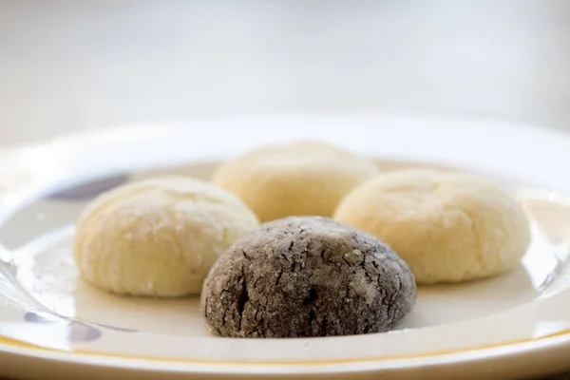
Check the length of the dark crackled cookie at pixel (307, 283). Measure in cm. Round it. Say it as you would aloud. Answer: four centimetres
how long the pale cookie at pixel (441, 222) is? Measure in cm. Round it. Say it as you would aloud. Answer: five centimetres
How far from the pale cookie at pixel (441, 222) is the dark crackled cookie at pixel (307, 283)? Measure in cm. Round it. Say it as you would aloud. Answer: five centimetres
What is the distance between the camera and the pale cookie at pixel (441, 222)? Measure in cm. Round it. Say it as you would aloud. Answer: thirty centimetres
